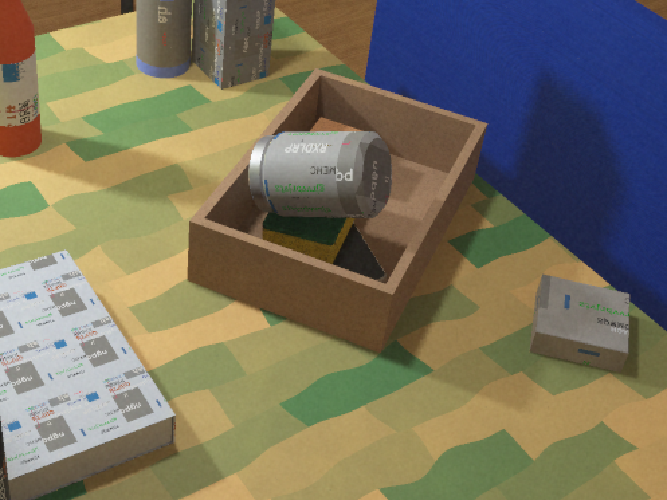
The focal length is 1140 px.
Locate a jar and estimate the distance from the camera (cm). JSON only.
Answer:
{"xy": [321, 174], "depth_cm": 103.8}

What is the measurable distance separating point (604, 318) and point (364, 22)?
177.9 centimetres

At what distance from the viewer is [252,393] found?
3.267ft

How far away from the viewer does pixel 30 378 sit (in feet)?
3.063

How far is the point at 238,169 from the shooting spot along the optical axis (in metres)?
1.109

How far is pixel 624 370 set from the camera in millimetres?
1069

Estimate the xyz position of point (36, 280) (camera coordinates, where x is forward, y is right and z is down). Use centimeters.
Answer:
(101.9, -26.5, 2.8)

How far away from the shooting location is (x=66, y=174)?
1.190 meters

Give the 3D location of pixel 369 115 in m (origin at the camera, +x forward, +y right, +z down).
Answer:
(1.258, 0.040, -0.148)

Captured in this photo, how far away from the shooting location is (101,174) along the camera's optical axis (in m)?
1.197

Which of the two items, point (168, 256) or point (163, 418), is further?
point (168, 256)

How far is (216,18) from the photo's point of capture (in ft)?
4.241

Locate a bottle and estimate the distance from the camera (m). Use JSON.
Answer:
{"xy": [164, 11], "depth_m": 1.285}

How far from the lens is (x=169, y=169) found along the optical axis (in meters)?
1.217

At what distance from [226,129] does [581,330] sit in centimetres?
46.6

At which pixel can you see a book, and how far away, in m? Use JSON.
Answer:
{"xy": [59, 374], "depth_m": 0.940}

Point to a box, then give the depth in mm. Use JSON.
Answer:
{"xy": [581, 323], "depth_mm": 1070}

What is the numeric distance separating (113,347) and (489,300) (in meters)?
0.374

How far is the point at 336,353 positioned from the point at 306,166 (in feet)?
0.568
